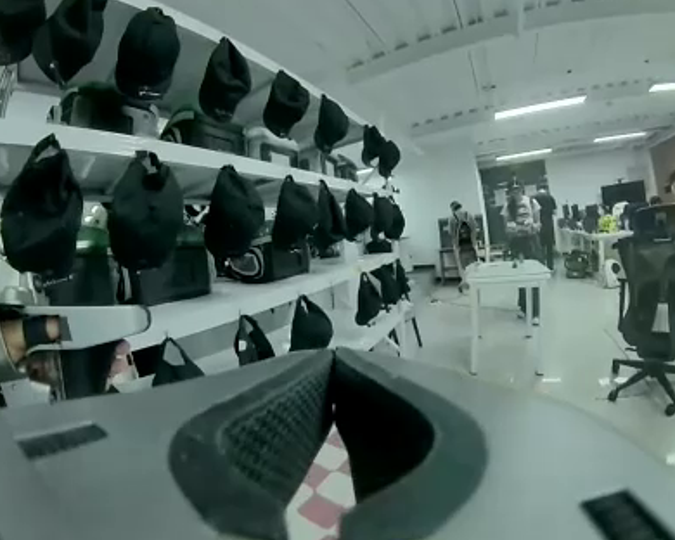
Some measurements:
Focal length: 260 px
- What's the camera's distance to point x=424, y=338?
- 2.709 m
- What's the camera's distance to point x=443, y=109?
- 3.193 m
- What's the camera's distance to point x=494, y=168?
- 3.824 m
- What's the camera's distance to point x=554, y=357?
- 1.778 m
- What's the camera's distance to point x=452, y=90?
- 2.627 m
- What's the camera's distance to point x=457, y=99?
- 2.870 m
